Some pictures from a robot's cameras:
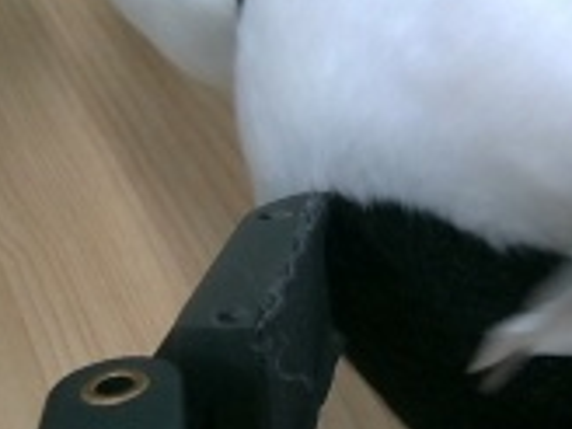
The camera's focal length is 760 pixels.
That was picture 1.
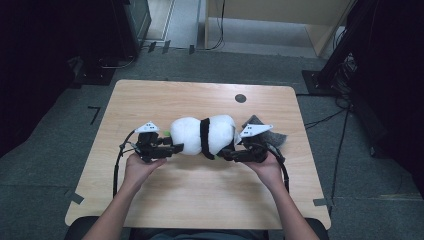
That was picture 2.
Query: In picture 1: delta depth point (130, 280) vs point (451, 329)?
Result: Point (130, 280) sits 121 millimeters further back.
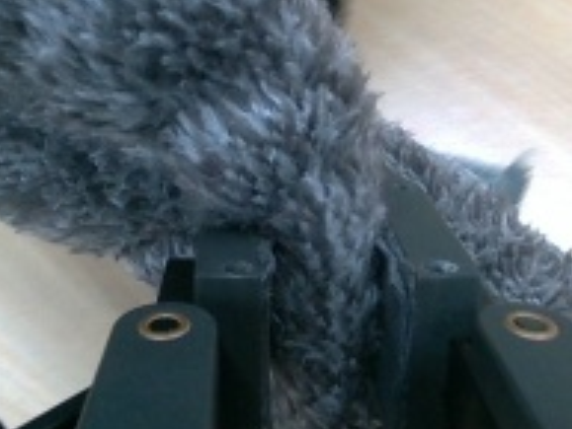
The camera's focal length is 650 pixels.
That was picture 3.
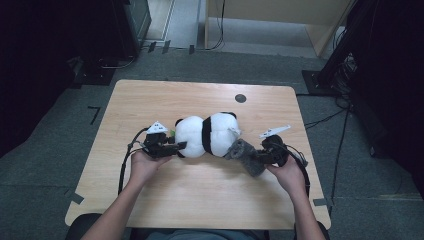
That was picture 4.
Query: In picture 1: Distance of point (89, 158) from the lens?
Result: It's about 262 millimeters away.
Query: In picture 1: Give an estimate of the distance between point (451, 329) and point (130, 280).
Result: ~139 millimeters
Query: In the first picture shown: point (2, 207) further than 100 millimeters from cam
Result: Yes
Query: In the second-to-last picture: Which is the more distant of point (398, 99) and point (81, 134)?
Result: Point (398, 99) is further away.
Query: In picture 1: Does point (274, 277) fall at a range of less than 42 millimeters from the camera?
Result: No
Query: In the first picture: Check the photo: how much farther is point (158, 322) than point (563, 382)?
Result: Depth difference is 112 millimeters.
